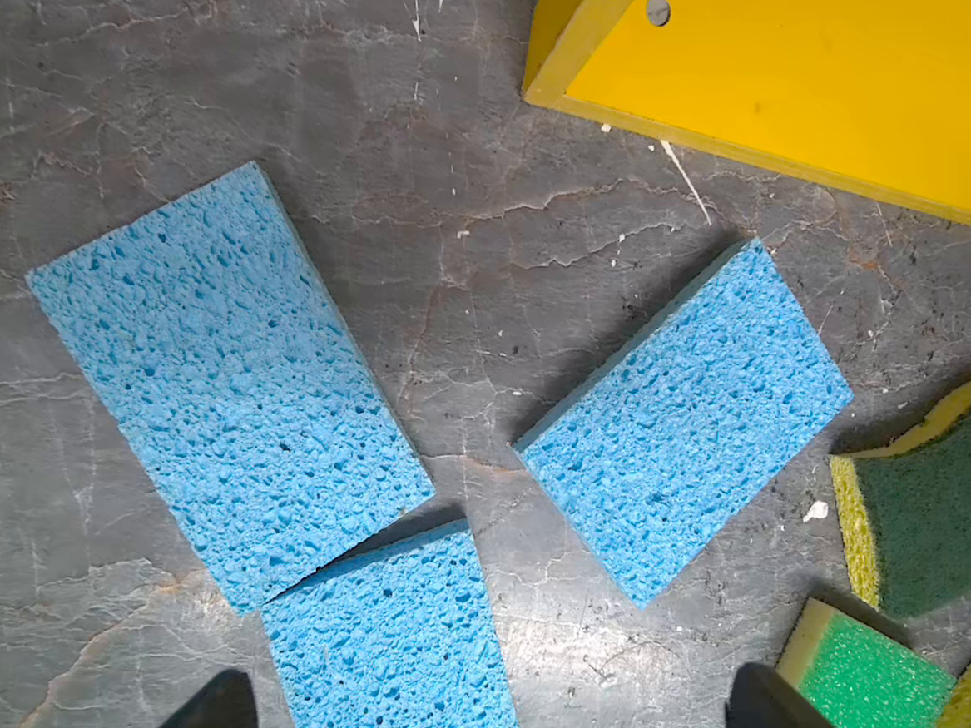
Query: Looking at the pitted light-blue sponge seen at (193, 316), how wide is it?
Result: 7.5 centimeters
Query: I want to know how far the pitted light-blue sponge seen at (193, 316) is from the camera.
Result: 17.7 centimeters
